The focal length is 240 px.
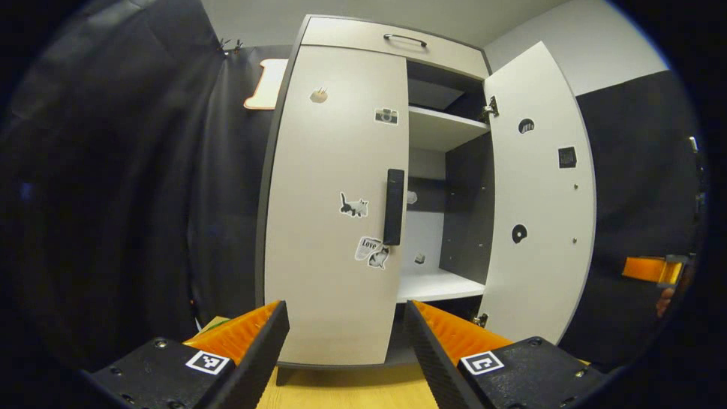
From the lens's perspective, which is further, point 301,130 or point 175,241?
point 175,241

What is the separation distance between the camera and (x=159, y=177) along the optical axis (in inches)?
20.98

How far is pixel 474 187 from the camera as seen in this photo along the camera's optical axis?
23.66 inches

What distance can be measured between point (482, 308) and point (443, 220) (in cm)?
36.8

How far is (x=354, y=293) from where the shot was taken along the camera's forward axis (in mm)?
417

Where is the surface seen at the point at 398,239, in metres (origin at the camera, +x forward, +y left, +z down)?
(0.396, -0.058, 0.067)

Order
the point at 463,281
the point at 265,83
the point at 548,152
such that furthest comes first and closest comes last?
the point at 265,83, the point at 463,281, the point at 548,152

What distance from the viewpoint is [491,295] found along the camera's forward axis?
466mm

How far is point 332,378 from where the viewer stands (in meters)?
0.467

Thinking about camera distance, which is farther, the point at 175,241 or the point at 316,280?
the point at 175,241

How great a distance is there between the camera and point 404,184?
15.69 inches

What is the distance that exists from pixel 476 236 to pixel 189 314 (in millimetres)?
1044

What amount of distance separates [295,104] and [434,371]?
469mm

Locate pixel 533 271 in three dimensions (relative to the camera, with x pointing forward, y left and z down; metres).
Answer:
(0.354, -0.325, 0.144)

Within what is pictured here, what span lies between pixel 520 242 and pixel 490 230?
11.5 centimetres

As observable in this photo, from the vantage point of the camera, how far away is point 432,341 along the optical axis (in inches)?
3.71

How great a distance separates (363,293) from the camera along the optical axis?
16.55 inches

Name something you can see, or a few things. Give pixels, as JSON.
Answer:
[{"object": "light wooden floor", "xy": [349, 406]}]
